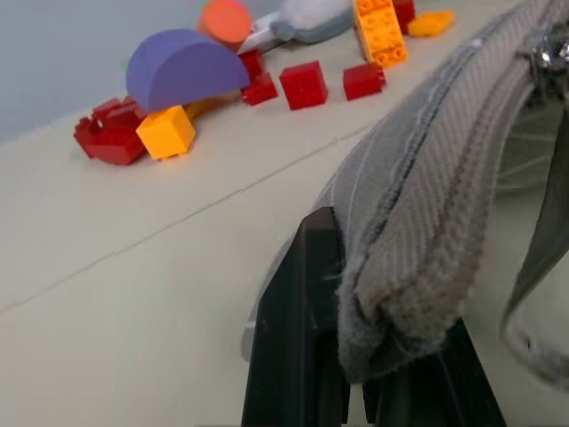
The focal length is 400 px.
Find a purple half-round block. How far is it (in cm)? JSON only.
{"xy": [178, 68], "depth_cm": 31.8}
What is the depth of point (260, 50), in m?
0.476
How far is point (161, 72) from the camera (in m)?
0.313
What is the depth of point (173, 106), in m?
0.331
